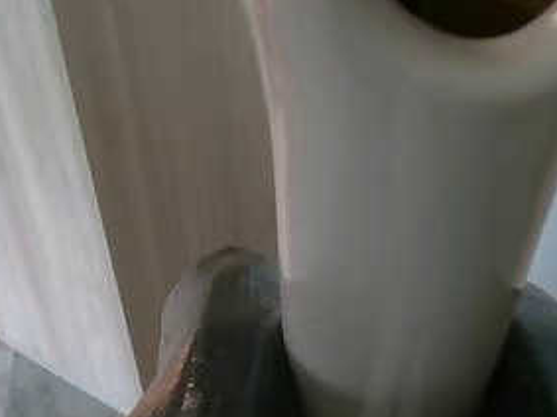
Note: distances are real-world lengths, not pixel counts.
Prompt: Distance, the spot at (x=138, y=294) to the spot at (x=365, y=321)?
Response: Roughly 86.0 centimetres

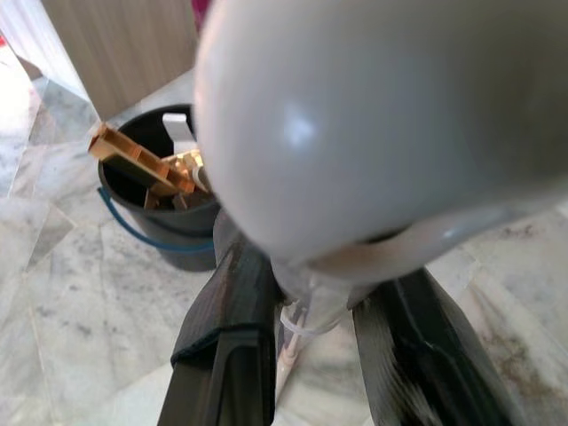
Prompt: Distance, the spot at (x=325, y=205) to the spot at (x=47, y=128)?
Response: Roughly 136.3 centimetres

